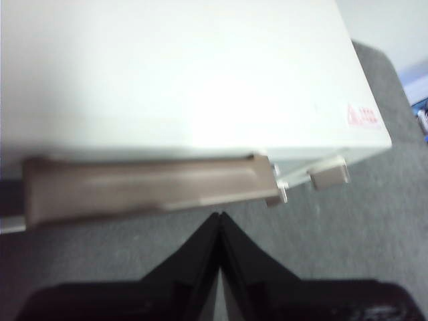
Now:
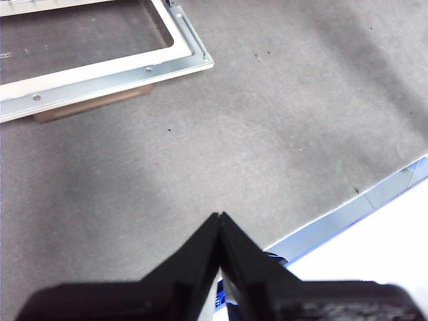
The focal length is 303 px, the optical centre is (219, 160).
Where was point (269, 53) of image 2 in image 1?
hidden
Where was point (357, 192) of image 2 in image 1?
out of view
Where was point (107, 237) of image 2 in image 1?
out of view
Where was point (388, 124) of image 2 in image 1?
out of view
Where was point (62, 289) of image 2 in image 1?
on the gripper
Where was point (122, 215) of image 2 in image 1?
out of view
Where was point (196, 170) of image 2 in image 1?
out of view
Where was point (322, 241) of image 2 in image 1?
out of view
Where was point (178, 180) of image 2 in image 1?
out of view
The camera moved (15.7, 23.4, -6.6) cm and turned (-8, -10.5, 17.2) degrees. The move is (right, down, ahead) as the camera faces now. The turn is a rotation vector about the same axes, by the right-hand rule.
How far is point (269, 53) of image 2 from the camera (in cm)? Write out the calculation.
Match in image 1: hidden, so can't triangulate
Depth by eye ~ 47.9 cm
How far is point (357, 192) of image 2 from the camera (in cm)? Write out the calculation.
Match in image 1: out of view, so can't triangulate
Depth by eye ~ 42.8 cm
